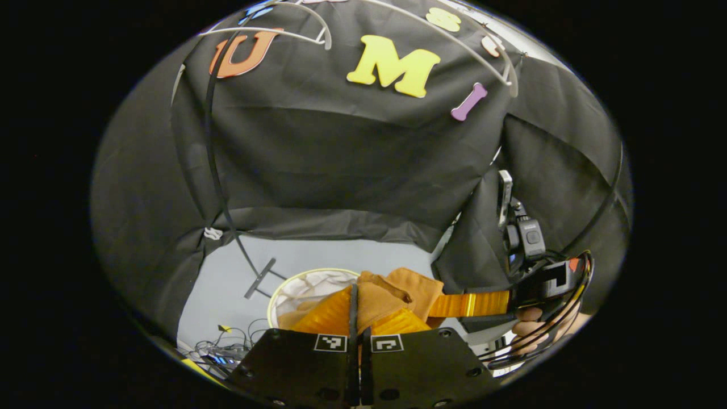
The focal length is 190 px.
What is the distance between the camera and the spot at <232, 245>? Reply in plain English. -> Maybe 92.2 centimeters.
What's the distance from my viewpoint to the spot at <448, 168>? Reply in plain English. -> Roughly 80.4 centimeters from the viewpoint.
what is distance of the spot at <507, 155> to the camera
Reply in plain English. -> Somewhere near 68.3 centimeters.
Now determine: the spot at <295, 115> or the spot at <330, 254>, which is farther from the camera? Reply in plain English. -> The spot at <330, 254> is deeper.
Using depth, how far is the spot at <282, 240> from the spot at <507, 155>? Reply in plain English. -> I get 141.3 centimeters.
Find the distance between the spot at <350, 128> and the camera. Reply in plain English. -> 63.4 centimeters, roughly.
